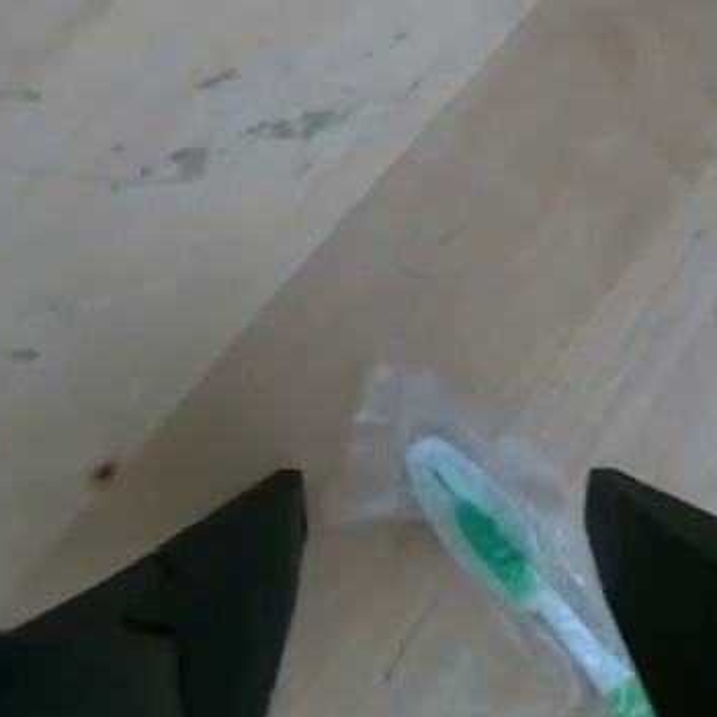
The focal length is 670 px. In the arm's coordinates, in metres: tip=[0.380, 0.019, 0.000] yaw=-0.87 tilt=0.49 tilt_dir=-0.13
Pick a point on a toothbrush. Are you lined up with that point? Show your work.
Toothbrush: pixel (457, 492)
Spot straight below the gripper: (439, 490)
Offset right in the picture ≈ 0.003 m
Offset up in the picture ≈ -0.001 m
Picture right, in the arm's axes = (cos(yaw), sin(yaw)) = (cos(-0.87), sin(-0.87)) = (0.645, -0.764)
Picture up, in the arm's axes = (-sin(yaw), cos(yaw)) = (0.764, 0.645)
Move = offset right * picture right + offset up * picture up = 0.003 * (0.645, -0.764) + (-0.001) * (0.764, 0.645) = (0.001, -0.003) m
Goal = tip + move = (0.380, 0.019) + (0.001, -0.003) = (0.381, 0.016) m
Distance to move = sqrt(0.001^2 + (-0.003)^2) = 0.003 m
Lined up (within 0.02 m)? 0.003 < 0.02, so yes
